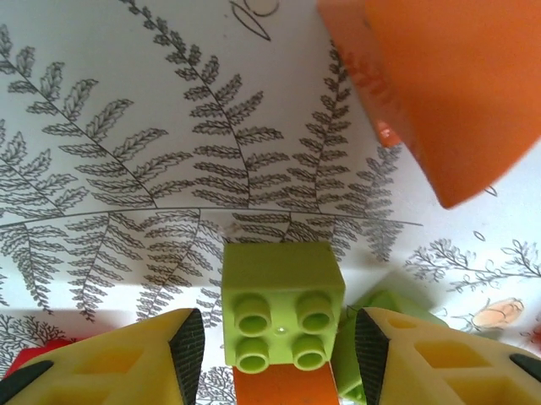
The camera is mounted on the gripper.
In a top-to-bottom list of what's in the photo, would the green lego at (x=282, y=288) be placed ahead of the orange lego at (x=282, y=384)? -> Yes
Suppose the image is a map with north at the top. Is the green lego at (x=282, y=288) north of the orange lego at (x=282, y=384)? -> Yes
